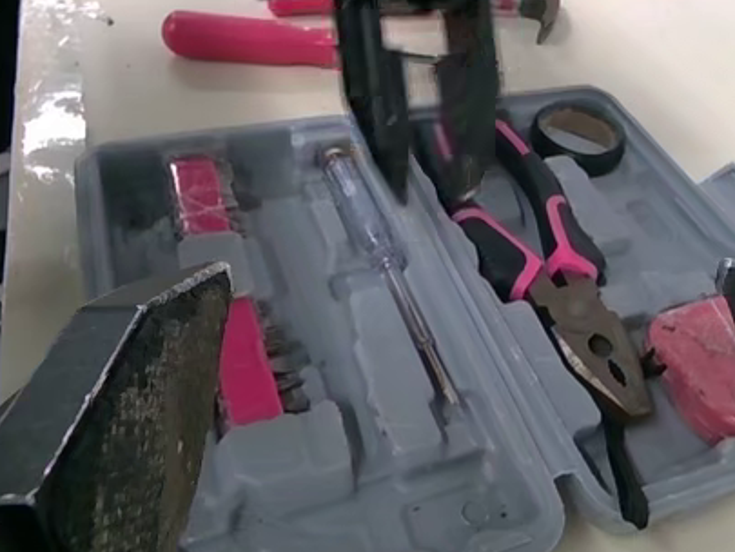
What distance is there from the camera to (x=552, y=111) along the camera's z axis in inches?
13.09

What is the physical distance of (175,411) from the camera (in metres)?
0.080

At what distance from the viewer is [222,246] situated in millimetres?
250

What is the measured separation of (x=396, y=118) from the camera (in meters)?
0.232

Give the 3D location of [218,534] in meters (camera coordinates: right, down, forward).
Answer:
(-0.039, 0.068, 0.193)

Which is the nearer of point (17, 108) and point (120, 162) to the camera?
point (120, 162)

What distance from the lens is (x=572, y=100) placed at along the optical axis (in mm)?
339

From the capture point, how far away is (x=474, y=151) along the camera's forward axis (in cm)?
24.5

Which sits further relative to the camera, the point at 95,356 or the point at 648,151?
the point at 648,151

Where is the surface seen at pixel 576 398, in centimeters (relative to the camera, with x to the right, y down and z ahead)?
(6.7, 3.9, 22.6)

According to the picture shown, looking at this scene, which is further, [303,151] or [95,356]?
[303,151]

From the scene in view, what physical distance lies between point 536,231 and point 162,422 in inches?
9.01

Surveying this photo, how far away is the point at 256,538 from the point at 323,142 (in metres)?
0.165

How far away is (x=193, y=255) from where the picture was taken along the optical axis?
9.77 inches

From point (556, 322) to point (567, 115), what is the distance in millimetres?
132

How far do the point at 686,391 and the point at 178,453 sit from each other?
19.8 cm

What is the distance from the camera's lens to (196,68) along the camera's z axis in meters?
0.361
